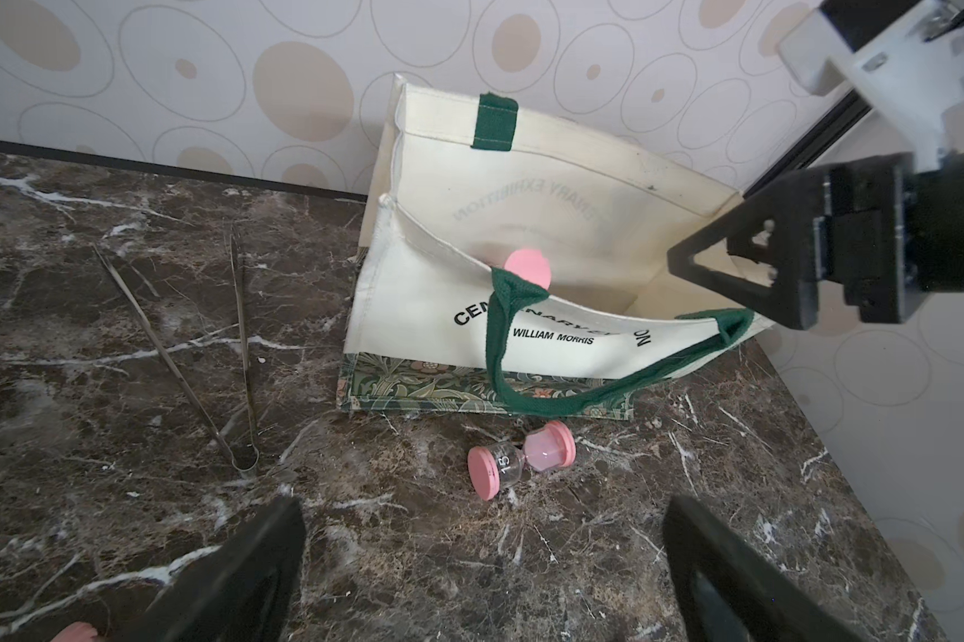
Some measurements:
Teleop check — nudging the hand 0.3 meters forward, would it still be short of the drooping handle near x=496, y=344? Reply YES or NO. NO
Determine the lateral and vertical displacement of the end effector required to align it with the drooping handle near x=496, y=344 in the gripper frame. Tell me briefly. You'd move 0.008 meters right and 0.033 meters down.
